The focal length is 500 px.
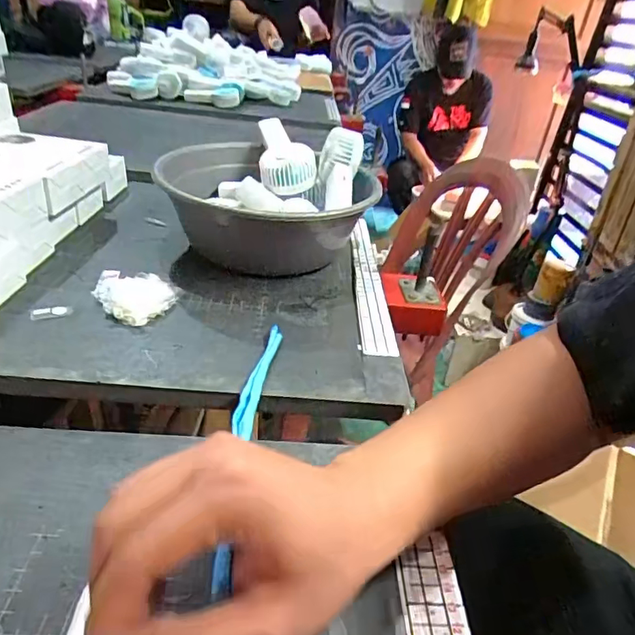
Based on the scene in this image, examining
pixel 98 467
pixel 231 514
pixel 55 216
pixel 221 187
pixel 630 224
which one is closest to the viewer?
pixel 231 514

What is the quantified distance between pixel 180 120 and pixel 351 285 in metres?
0.840

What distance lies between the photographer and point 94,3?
7.514 ft

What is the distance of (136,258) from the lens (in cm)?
53.1

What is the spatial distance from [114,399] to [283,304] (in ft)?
0.600

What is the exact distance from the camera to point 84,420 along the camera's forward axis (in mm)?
377

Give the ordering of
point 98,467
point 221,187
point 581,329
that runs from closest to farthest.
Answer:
point 98,467, point 581,329, point 221,187

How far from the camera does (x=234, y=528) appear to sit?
18.8 centimetres

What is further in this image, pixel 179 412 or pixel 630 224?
pixel 630 224

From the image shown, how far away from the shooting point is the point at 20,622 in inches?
9.09

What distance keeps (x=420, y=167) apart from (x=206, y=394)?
209.9cm

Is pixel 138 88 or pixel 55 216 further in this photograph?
pixel 138 88

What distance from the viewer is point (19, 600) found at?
239 mm

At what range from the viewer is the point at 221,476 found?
19.0 centimetres

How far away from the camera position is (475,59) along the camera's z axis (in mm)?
2301

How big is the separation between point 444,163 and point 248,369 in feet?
6.997

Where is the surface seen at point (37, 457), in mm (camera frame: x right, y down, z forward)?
(-172, 87, 307)

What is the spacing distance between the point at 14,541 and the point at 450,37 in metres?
2.671

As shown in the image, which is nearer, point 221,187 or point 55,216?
point 55,216

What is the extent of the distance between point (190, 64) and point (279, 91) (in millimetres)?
241

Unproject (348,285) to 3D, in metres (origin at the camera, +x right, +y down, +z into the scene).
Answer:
(0.033, -0.034, 0.524)

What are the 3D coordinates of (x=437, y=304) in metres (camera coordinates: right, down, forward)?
(0.136, -0.015, 0.565)

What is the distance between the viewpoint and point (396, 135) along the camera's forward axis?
2.639m
